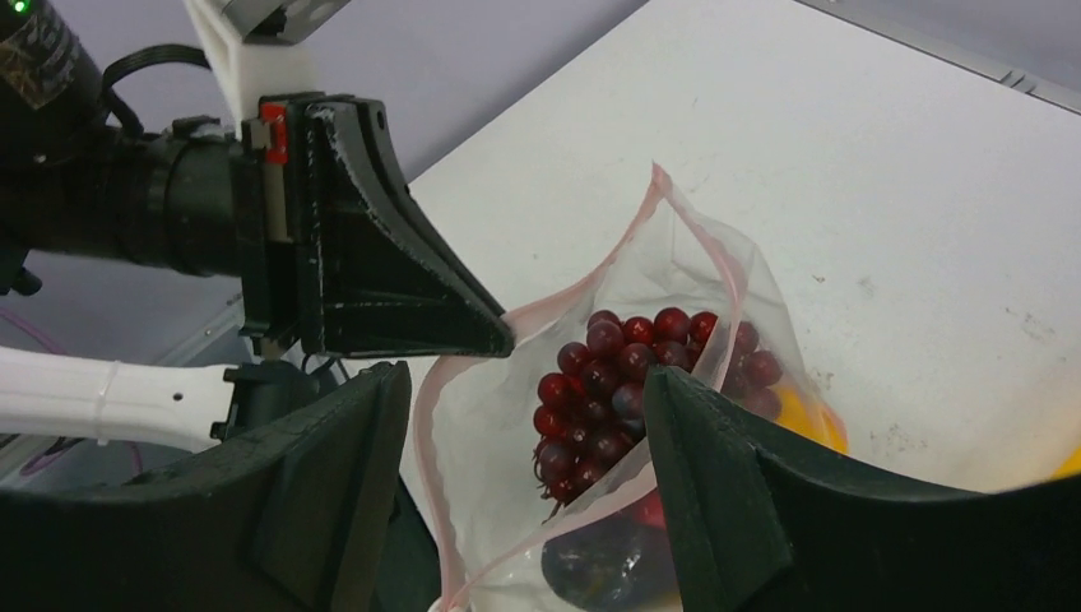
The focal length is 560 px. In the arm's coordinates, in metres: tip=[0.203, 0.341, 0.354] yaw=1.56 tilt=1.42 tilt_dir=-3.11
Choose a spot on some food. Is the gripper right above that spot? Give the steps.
Food: at (590, 415)
Where the gripper would land: (667, 544)
Offset right in the image ~ -0.016 m
Offset up in the image ~ 0.045 m
Image right, in the arm's axes = (cos(yaw), sin(yaw)) = (cos(1.56), sin(1.56)) = (0.011, 1.000)
Image up, in the arm's axes = (-sin(yaw), cos(yaw)) = (-1.000, 0.011)
Move = offset right * image right + offset up * image up = -0.016 * (0.011, 1.000) + 0.045 * (-1.000, 0.011) = (-0.045, -0.016) m
New position = tip + move = (0.203, 0.341) + (-0.045, -0.016) = (0.158, 0.325) m
Length of the move = sqrt((-0.045)**2 + (-0.016)**2) = 0.048 m
Lined up (within 0.02 m)? 0.048 >= 0.02, so no
